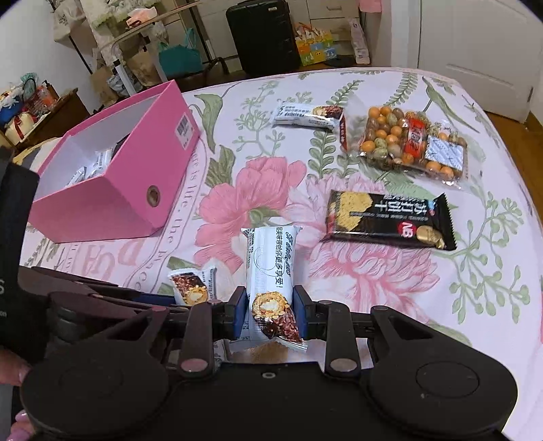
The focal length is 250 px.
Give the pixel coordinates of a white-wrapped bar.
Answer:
[272,265]

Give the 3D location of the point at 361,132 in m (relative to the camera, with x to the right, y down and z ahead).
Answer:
(0.120, -0.133, 0.293)

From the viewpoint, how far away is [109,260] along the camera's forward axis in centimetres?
28.1

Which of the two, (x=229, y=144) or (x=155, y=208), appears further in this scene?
(x=229, y=144)

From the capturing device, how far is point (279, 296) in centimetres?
13.1

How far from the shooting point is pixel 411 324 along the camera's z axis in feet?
0.249

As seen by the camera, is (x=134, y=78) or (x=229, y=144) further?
(x=134, y=78)

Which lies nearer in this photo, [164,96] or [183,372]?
[183,372]

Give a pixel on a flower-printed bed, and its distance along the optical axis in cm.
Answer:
(475, 271), 17.1 cm

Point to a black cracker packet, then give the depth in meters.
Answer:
(387, 221), 0.209 meters

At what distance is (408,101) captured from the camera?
31.4 cm

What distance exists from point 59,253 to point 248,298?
397 millimetres

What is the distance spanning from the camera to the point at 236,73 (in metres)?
1.502

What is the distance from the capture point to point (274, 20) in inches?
42.30

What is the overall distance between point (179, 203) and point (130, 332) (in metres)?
0.247

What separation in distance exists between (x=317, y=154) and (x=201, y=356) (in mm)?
274

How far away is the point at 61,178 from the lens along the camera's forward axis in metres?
0.364

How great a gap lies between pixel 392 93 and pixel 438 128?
0.462 feet

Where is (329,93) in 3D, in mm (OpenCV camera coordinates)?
(100, -236, 364)

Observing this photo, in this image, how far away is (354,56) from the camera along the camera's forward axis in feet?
4.452
